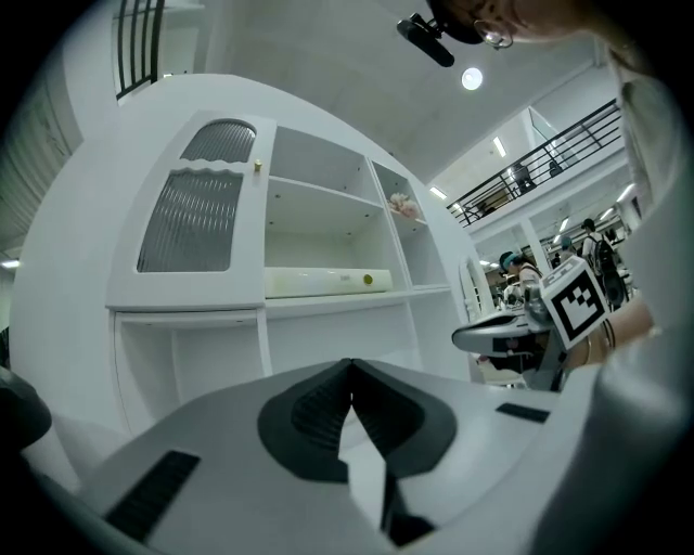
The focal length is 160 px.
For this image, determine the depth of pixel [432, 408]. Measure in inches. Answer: 2.0 in
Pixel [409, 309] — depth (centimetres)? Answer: 79.0 cm
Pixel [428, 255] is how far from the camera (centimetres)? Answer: 68.0 cm
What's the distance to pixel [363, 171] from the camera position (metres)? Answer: 0.634 m
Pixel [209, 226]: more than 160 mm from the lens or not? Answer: Yes
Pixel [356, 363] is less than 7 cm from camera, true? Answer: No
